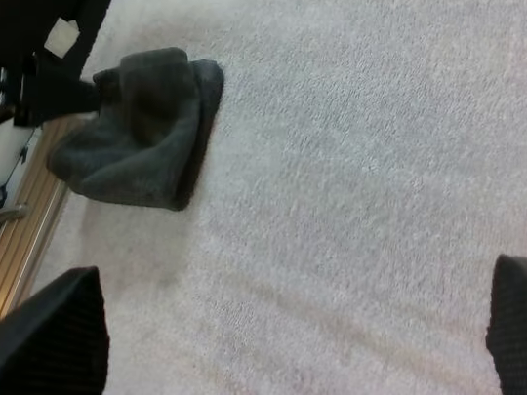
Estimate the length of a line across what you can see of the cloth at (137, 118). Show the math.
True size ≈ 15.1 cm
Edges: (112, 202), (159, 49)
Apparent size = √((159 - 112)² + (202 - 49)²) = 160 px
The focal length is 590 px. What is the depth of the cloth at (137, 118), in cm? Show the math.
Depth = focal length × true size / apparent size = 590 × 15.1 / 160 = 55.7 cm
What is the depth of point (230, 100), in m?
0.555
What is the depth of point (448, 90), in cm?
42.7
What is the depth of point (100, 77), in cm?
61.4
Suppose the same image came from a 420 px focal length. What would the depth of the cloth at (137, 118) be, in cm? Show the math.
Depth = focal length × true size / apparent size = 420 × 15.1 / 160 = 39.6 cm
